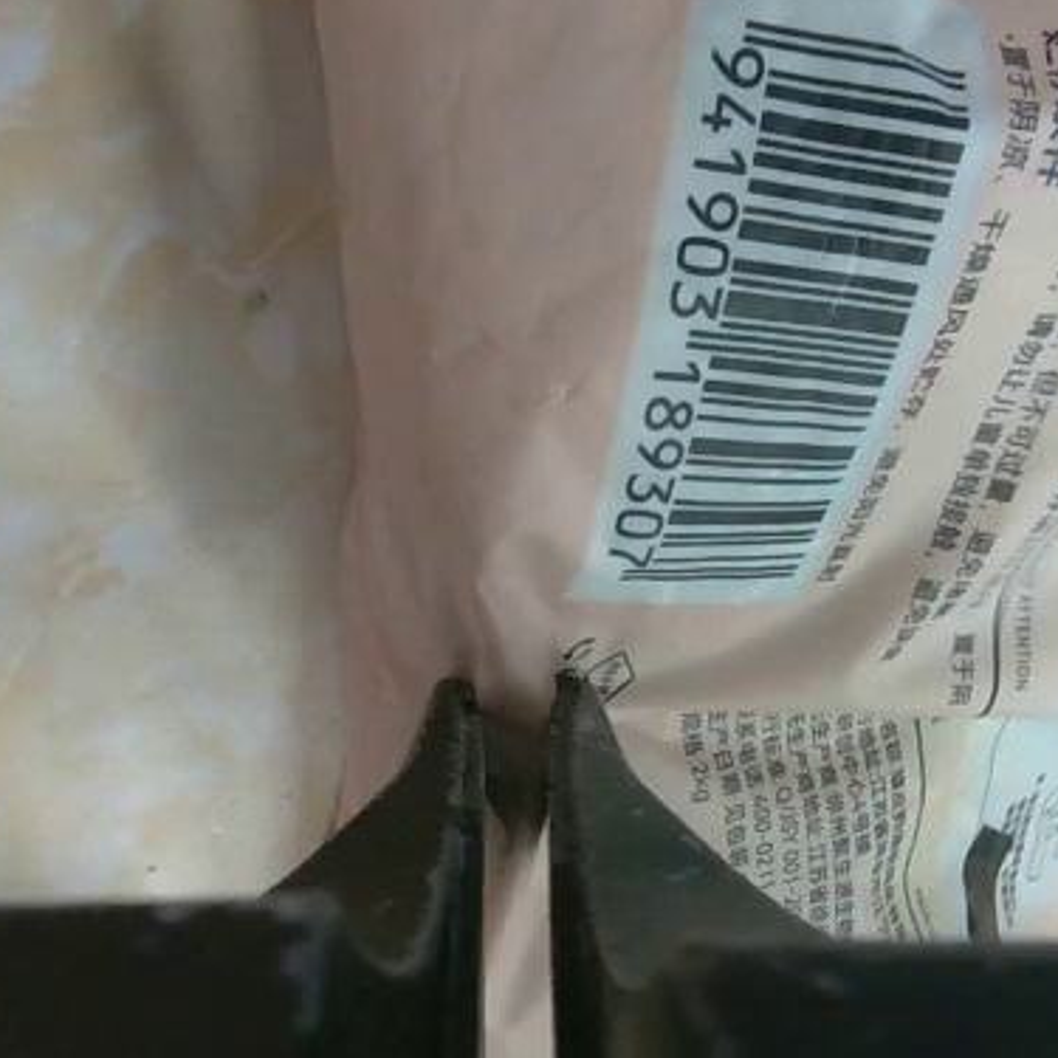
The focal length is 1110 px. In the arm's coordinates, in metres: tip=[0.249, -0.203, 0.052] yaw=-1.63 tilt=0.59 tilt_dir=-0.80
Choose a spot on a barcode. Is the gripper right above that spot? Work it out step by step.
Barcode: pixel (859, 131)
Spot straight below the gripper: (416, 578)
Offset right in the picture ≈ 0.030 m
Offset up in the picture ≈ 0.073 m
Picture right, in the arm's axes = (cos(yaw), sin(yaw)) = (cos(-1.63), sin(-1.63)) = (-0.059, -0.998)
Picture up, in the arm's axes = (-sin(yaw), cos(yaw)) = (0.998, -0.059)
Move = offset right * picture right + offset up * picture up = 0.030 * (-0.059, -0.998) + 0.073 * (0.998, -0.059) = (0.071, -0.034) m
Goal = tip + move = (0.249, -0.203) + (0.071, -0.034) = (0.320, -0.237) m
Distance to move = sqrt(0.071^2 + (-0.034)^2) = 0.079 m
Lined up (within 0.02 m)? 0.079 >= 0.02, so no
